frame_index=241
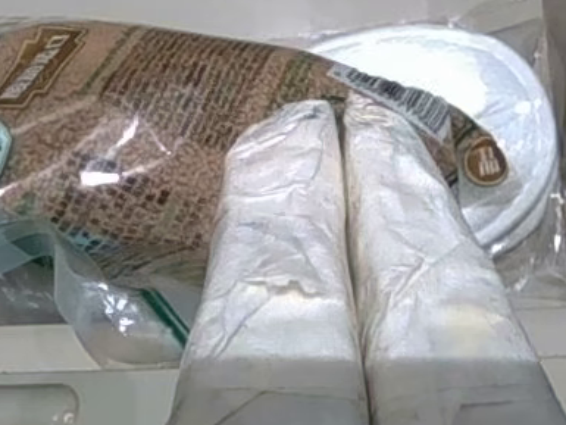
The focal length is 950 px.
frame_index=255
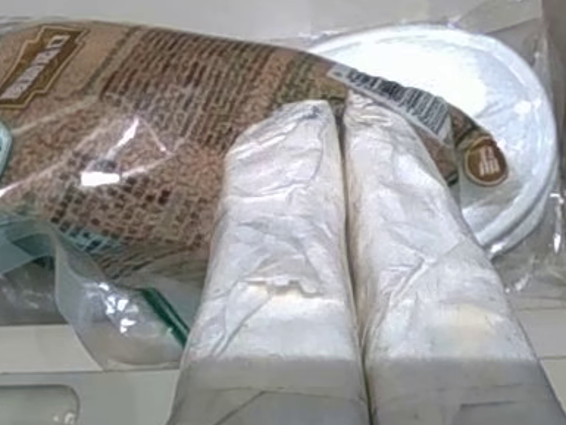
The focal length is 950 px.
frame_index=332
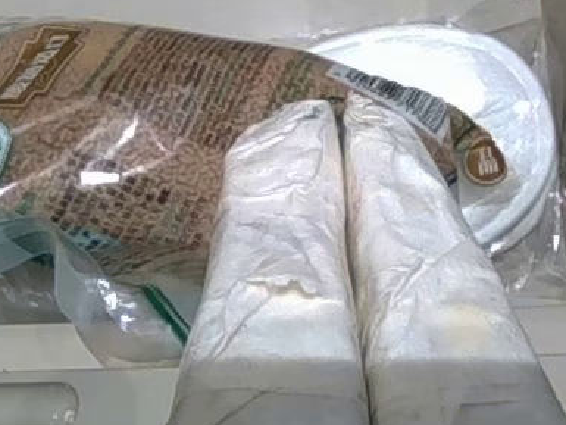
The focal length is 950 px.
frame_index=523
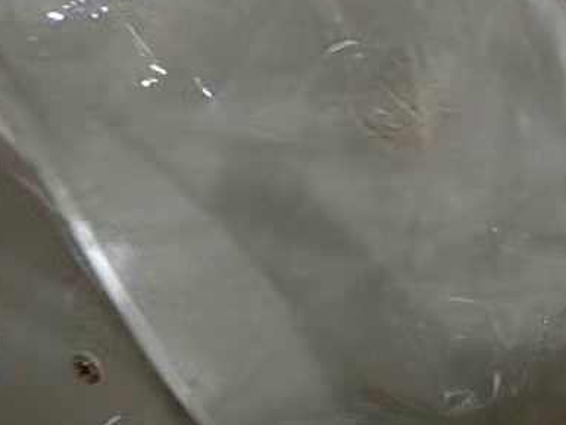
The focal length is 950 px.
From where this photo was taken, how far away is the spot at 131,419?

Roughly 20.9 cm.

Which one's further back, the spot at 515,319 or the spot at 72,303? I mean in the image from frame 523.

I think the spot at 72,303.

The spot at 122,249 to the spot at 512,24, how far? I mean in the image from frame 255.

Approximately 25.8 cm.

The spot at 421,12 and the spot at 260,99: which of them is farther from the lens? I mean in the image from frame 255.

The spot at 421,12 is deeper.

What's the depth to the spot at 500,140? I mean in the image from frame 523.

16.8 cm, roughly.

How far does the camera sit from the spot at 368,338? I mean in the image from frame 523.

It's roughly 18.3 cm from the lens.

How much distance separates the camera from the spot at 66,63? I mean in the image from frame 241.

37.4 cm from the camera.

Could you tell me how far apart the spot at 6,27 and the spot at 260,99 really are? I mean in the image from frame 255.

Roughly 12.3 cm.

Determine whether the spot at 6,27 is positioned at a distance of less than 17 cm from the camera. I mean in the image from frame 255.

no

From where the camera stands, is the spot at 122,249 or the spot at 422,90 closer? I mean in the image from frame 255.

Looks like the spot at 122,249.

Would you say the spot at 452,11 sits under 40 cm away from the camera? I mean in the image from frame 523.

yes

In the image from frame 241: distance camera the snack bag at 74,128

Depth: 34.3 cm.

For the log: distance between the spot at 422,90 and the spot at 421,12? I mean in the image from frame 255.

Estimated: 7.0 cm.

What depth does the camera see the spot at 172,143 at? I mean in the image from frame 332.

That's 34.0 cm.

